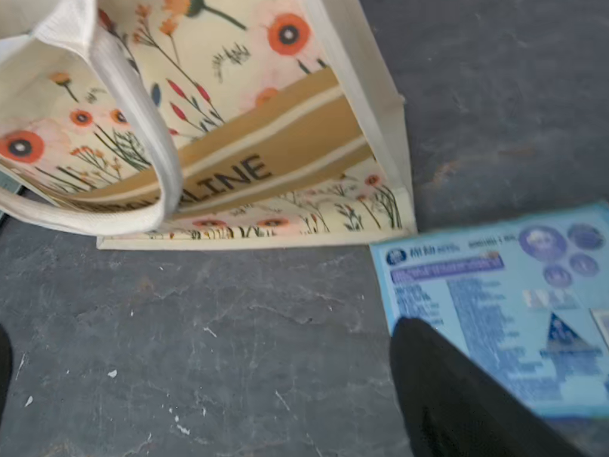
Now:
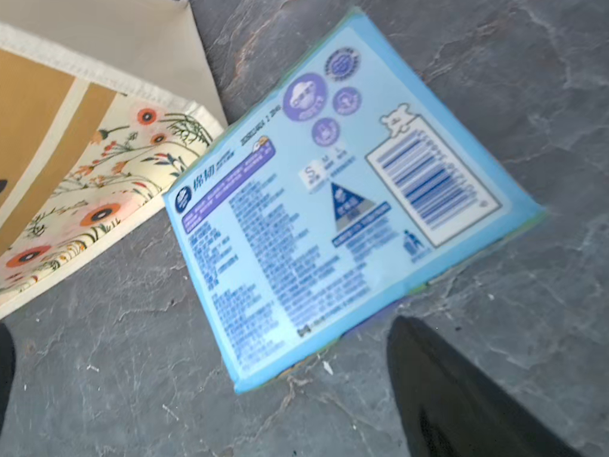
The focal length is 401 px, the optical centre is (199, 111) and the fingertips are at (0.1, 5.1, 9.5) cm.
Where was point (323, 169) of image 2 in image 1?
[547, 300]
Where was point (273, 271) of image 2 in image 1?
[476, 347]
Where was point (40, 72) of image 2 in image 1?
[350, 122]
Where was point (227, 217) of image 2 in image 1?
[441, 290]
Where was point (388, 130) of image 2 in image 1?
out of view
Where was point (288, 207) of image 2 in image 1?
[504, 310]
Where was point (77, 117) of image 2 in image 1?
[340, 159]
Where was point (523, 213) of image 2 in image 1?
out of view
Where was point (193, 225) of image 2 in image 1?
[403, 281]
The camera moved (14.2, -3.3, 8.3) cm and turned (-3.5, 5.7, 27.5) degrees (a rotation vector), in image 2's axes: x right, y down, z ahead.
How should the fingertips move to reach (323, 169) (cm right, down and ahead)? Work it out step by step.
In image 1: (547, 300)
Lens distortion: small
With the camera's turn undone = (547, 300) rotated by (3.5, -5.7, -27.5) degrees = (516, 104)
Disparity in x = 516 - 323 = 193 px
Pixels from centre = 516 - 199 = 317 px
Depth = (focal length * move right - pixels from centre * move ahead) / disparity = (401 * 14.2 - 317 * 8.3) / 193 = (5694.2 - 2631.1) / 193 = 3063.1 / 193 = 15.9 cm
Right of the camera = (x - centre x) * depth / focal length = (323 - 199) * 15.9 / 401 = 4.9 cm
Down from the camera = (y - centre y) * depth / focal length = (169 - 111) * 15.9 / 401 = 2.3 cm
From the fingertips = (right, down, depth) - fingertips = (4.9, 2.3, 15.9) - (0.1, 5.1, 9.5) = (4.8, -2.8, 6.4) cm
Between the fingers? no
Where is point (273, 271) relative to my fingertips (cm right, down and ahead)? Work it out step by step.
In image 1: (476, 347)
Lens distortion: small
With the camera's turn undone = (476, 347) rotated by (3.5, -5.7, -27.5) degrees = (480, 171)
Disparity in x = 480 - 273 = 207 px
Pixels from centre = 480 - 199 = 281 px
Depth = (focal length * move right - pixels from centre * move ahead) / disparity = (401 * 14.2 - 281 * 8.3) / 207 = (5694.2 - 2332.3) / 207 = 3361.9 / 207 = 16.2 cm
Right of the camera: about 3.0 cm
Down from the camera: about 6.0 cm
From the fingertips = (right, down, depth) - fingertips = (3.0, 6.0, 16.2) - (0.1, 5.1, 9.5) = (2.9, 0.9, 6.7) cm
Between the fingers? no
